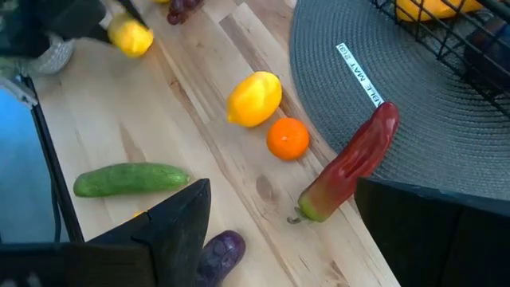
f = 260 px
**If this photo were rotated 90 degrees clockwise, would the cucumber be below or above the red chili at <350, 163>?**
above

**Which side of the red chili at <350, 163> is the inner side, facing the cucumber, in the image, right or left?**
left

